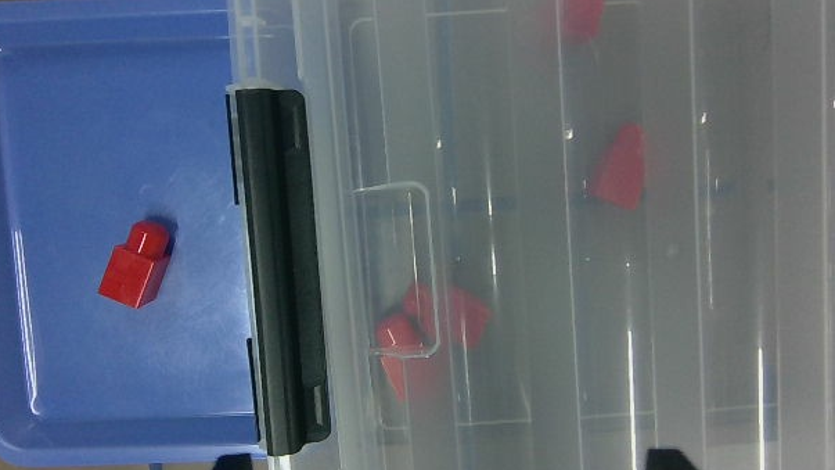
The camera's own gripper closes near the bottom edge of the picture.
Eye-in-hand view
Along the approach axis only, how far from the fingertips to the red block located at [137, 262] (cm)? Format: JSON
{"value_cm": 28.7}

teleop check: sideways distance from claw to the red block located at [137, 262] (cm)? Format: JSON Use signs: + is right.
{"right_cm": -19.4}

